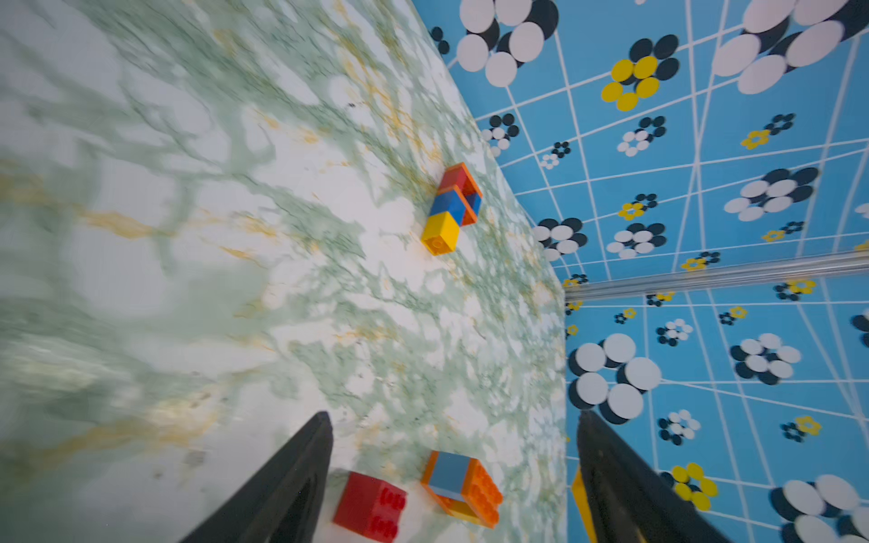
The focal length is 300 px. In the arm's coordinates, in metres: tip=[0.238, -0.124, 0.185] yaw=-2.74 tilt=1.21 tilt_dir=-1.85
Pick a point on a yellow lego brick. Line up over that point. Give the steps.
Yellow lego brick: pixel (441, 227)
Going straight down, the gripper lands at: (199, 401)
Gap right in the picture: about 0.199 m
Gap up in the picture: about 0.173 m
Picture right, in the arm's axes = (cos(yaw), sin(yaw)) = (cos(-2.74), sin(-2.74)) = (-0.920, -0.391)
Picture up, in the arm's axes = (-sin(yaw), cos(yaw)) = (0.391, -0.920)
Move = gap right * picture right + gap up * picture up = 0.199 * (-0.920, -0.391) + 0.173 * (0.391, -0.920) = (-0.115, -0.237) m
Goal = tip + move = (0.238, -0.124) + (-0.115, -0.237) = (0.123, -0.361) m
Distance to move = sqrt((-0.115)^2 + (-0.237)^2) = 0.263 m
Lined up before the move (within 0.02 m)? 0.263 >= 0.02, so no
